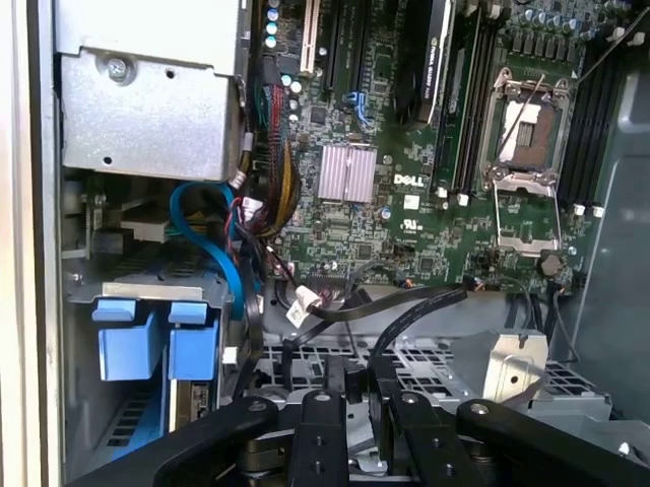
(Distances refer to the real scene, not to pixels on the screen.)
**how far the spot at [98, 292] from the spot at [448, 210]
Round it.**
27 centimeters.

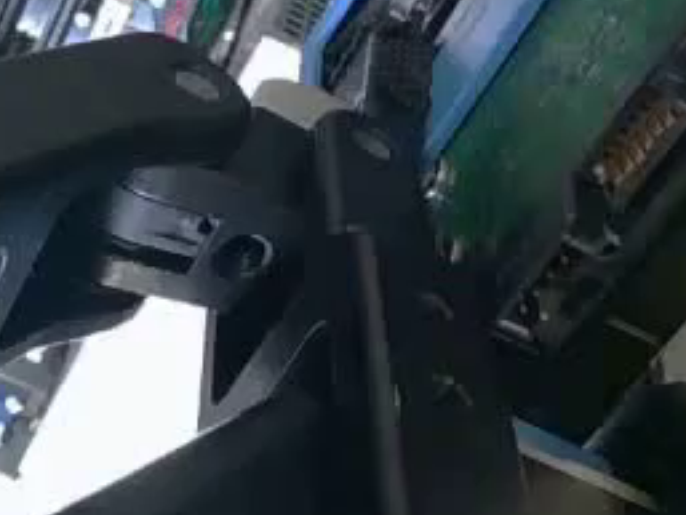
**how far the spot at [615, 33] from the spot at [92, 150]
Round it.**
5 centimeters.

